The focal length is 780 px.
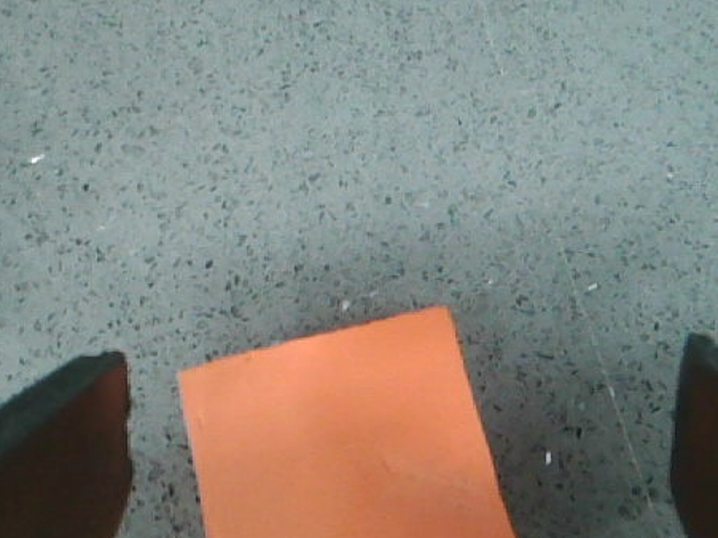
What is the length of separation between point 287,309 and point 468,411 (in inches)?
3.35

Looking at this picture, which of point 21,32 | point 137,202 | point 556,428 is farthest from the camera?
point 21,32

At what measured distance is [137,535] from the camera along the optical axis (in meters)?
0.211

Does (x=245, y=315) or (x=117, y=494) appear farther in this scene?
(x=245, y=315)

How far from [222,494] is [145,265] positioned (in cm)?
10.0

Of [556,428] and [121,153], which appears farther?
[121,153]

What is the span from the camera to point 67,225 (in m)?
0.241

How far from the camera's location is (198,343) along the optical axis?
229 millimetres

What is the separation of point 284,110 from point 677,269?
13.7 centimetres

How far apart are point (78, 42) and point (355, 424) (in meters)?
0.176

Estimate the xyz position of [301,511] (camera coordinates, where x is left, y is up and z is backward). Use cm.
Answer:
(1.1, -4.6, -15.5)

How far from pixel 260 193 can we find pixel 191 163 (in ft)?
0.079

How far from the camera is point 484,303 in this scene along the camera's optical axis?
237mm

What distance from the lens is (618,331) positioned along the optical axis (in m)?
0.235

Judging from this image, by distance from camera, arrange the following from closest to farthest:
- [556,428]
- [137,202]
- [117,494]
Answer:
[117,494], [556,428], [137,202]

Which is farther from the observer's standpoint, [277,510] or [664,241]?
[664,241]

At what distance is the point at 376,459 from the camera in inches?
6.25

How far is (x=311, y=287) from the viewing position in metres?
0.237

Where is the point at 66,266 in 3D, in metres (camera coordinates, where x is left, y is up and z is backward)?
(0.086, 0.001, -0.236)

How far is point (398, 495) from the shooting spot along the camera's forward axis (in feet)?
0.513

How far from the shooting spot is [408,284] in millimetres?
238

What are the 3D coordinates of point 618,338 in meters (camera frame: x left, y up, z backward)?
(-0.078, -0.021, -0.234)

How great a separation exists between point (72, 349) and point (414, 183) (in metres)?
0.113
